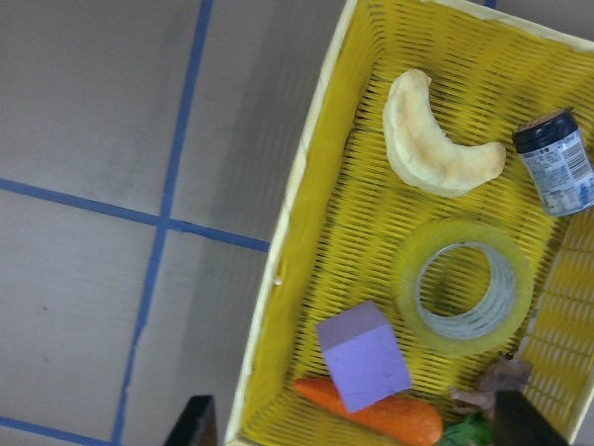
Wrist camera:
Prompt: In this image, is the tape @ (481, 328) less than 60 cm from the tips of the fingers?
Response: Yes.

